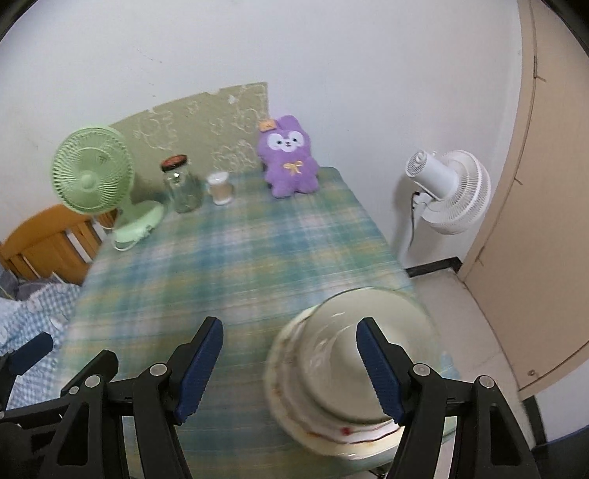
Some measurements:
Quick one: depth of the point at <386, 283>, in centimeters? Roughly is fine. Around 38 cm.
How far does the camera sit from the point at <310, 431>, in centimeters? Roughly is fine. Somewhere near 19 cm.
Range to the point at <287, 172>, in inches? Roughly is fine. The camera is 22 in from the point at <287, 172>.
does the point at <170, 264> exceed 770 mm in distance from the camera no
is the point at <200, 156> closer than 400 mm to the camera no
